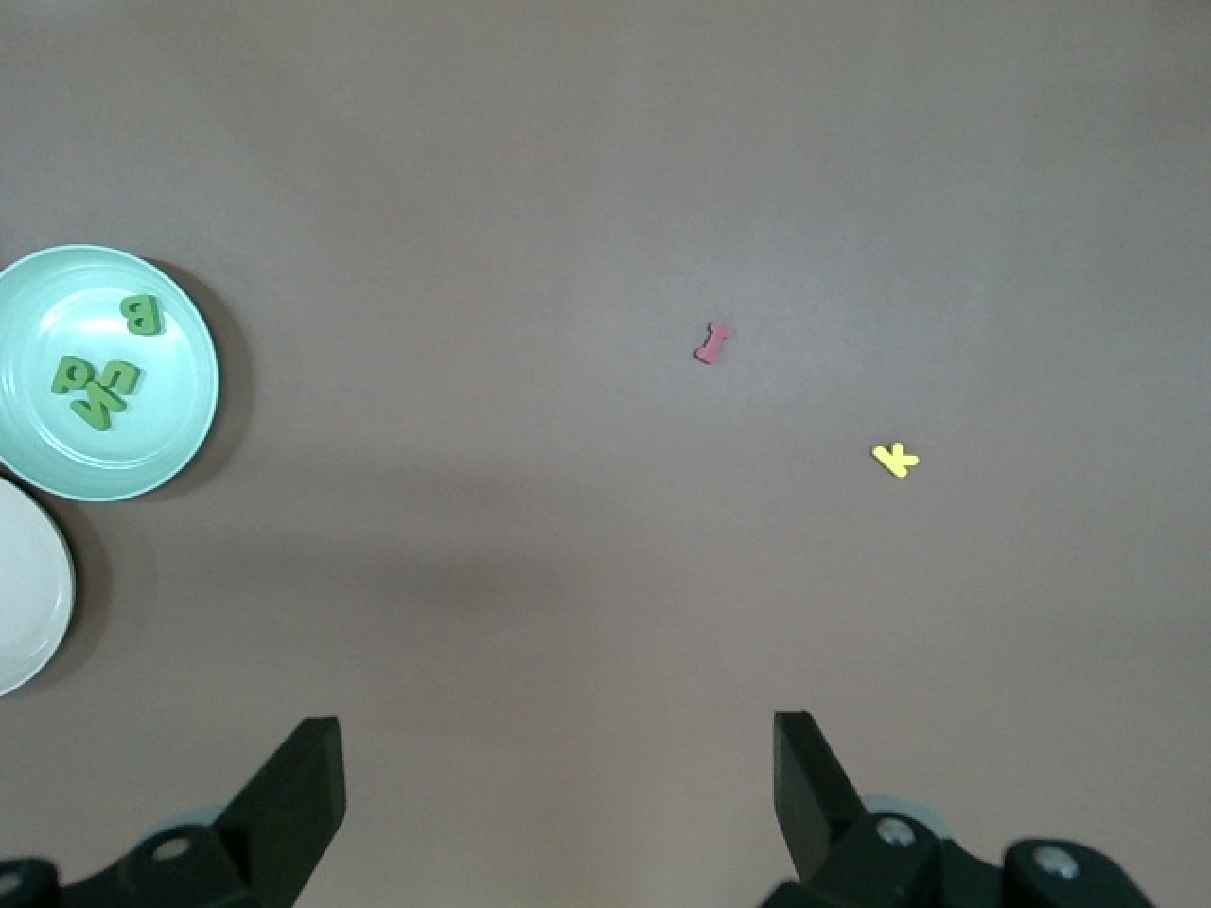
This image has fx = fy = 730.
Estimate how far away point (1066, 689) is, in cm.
61.7
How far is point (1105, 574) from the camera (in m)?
0.608
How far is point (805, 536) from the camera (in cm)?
60.4
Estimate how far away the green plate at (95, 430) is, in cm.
56.6
